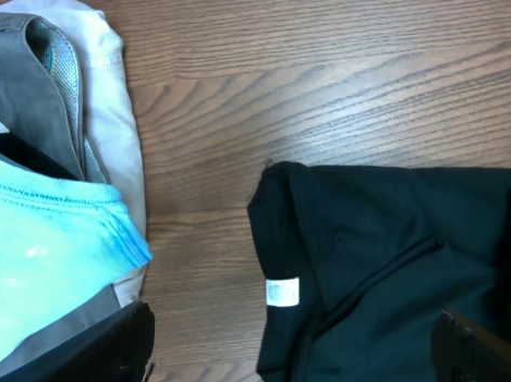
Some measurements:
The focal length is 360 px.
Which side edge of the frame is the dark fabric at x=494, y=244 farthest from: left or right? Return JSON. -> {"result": "left"}
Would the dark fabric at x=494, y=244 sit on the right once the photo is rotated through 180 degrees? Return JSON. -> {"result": "no"}
